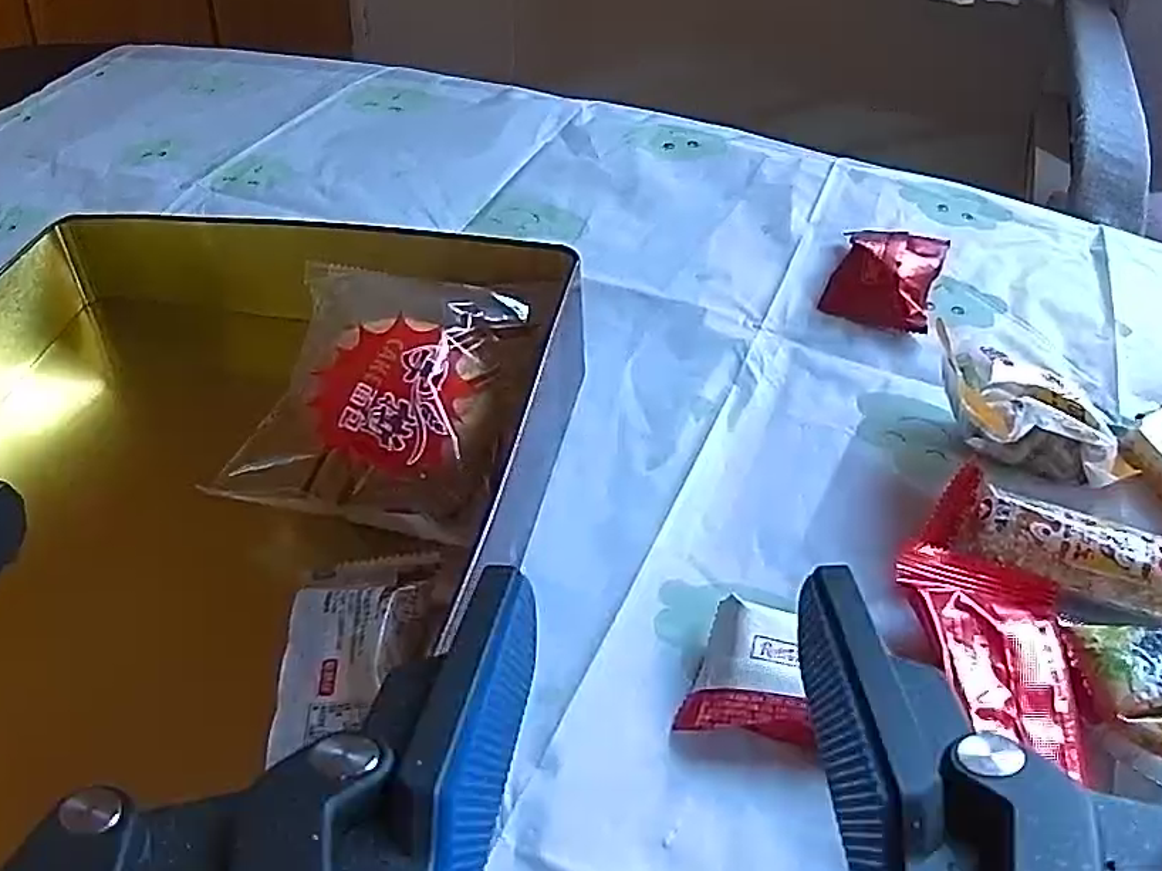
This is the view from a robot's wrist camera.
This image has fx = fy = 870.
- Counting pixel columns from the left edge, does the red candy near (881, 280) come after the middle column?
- yes
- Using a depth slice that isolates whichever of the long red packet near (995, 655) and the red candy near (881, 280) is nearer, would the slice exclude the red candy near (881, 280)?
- yes
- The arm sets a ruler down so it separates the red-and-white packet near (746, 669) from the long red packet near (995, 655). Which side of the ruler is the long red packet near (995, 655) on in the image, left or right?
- right
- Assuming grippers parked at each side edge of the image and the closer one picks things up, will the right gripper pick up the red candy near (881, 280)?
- yes
